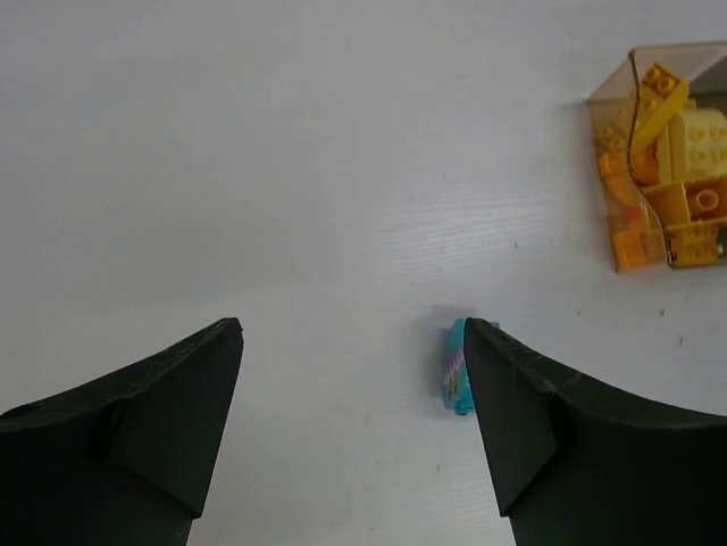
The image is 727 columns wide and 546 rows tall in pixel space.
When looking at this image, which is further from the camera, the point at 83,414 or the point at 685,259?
the point at 685,259

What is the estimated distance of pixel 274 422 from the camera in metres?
0.33

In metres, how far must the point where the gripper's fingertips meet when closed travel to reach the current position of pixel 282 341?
0.20

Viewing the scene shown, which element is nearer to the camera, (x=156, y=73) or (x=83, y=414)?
(x=83, y=414)

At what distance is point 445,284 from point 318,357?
11.3 cm

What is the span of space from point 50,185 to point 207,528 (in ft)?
0.93

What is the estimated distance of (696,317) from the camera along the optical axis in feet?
1.18

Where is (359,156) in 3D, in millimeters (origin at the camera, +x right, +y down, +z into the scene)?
(-6, -98, 356)

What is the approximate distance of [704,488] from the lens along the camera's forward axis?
0.05 m

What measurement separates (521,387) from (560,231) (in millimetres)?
301

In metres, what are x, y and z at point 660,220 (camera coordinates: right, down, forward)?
(0.205, -0.041, 0.307)

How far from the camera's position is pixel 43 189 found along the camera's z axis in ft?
1.11

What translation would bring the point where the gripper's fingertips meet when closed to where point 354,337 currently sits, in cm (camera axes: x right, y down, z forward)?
(-0.3, 2.8, 19.0)

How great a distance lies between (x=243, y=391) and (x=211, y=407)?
21.9cm

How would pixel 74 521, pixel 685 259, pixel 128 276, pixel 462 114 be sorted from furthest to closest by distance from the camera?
pixel 462 114, pixel 128 276, pixel 685 259, pixel 74 521

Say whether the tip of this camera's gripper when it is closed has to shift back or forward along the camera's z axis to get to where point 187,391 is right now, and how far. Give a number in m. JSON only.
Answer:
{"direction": "back", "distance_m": 0.043}

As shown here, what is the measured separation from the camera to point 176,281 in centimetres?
33.6

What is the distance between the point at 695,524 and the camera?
0.05 m

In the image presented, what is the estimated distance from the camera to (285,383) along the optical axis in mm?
333

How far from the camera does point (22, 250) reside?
33.2 cm

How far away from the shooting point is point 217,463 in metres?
0.32

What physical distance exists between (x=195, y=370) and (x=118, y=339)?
260 millimetres

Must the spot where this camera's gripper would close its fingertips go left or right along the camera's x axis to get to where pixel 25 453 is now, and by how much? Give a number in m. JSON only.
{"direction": "left", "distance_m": 0.038}

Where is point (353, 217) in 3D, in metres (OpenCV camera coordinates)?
(-0.010, -0.048, 0.350)

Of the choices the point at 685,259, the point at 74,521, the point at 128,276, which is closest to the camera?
the point at 74,521

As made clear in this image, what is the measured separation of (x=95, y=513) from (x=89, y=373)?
30.1cm
